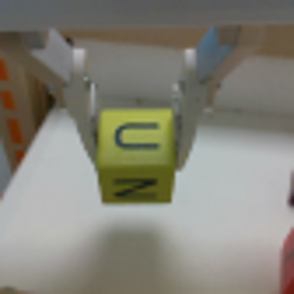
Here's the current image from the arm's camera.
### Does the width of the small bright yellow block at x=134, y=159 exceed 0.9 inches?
yes

